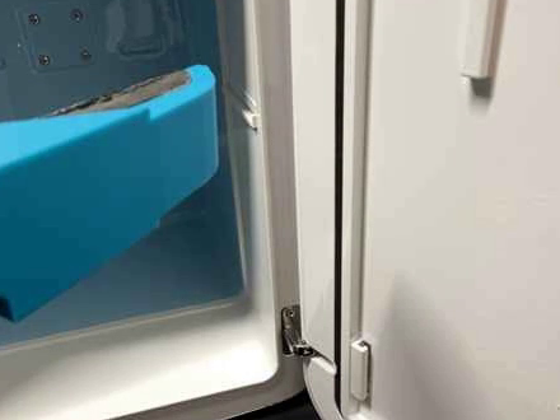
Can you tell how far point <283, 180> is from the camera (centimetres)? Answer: That's 27.7 centimetres.
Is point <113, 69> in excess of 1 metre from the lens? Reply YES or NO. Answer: NO
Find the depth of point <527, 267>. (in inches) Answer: 7.8 inches from the camera.
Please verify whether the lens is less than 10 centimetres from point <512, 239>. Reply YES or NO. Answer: NO
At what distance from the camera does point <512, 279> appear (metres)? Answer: Depth: 0.204 metres.
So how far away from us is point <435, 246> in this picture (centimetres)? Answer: Approximately 22.5 centimetres.
